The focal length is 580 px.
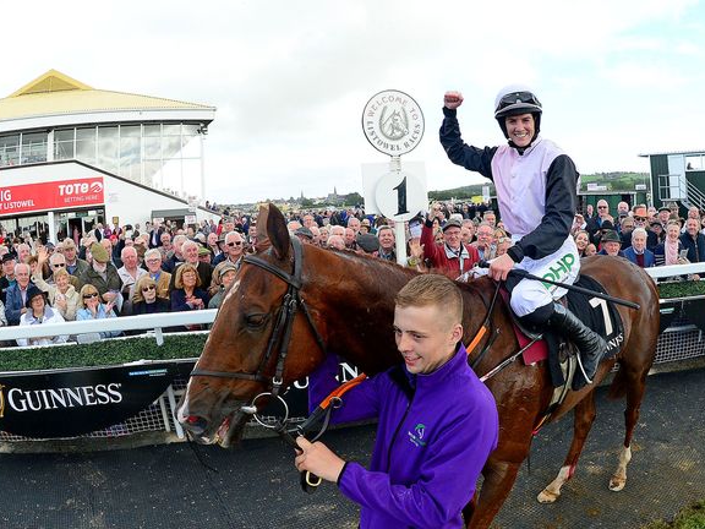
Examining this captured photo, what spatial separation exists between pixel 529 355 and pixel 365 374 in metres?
0.90

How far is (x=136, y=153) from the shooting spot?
3144 centimetres

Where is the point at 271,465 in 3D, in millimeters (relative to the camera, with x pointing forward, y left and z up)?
(4709, 649, -1618)

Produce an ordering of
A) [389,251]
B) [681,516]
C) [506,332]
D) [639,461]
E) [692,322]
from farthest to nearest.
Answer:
[389,251] > [692,322] > [639,461] > [681,516] > [506,332]

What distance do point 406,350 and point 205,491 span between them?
11.0 ft

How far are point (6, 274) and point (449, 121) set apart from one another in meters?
7.35

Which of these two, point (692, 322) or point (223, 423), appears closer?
point (223, 423)

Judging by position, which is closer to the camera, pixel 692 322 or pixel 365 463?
pixel 365 463

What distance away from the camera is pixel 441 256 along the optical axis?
679 cm

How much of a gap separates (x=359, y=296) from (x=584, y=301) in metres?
1.65

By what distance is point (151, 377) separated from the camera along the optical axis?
189 inches

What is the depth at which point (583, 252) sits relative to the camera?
7333 mm

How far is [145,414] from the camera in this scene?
5.17 meters

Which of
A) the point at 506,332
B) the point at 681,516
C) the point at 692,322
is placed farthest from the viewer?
the point at 692,322

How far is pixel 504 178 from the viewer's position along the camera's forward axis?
2.99 m

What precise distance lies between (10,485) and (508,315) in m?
4.10

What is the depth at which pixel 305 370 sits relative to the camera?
7.65ft

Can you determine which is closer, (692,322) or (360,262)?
(360,262)

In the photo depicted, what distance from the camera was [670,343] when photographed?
20.8 feet

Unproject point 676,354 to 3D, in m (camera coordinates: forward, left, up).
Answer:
(6.38, -3.67, -1.02)

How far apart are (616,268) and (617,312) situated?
2.19 feet

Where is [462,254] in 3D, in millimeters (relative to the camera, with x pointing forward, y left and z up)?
(7117, -1359, 129)

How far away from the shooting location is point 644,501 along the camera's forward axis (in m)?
3.92
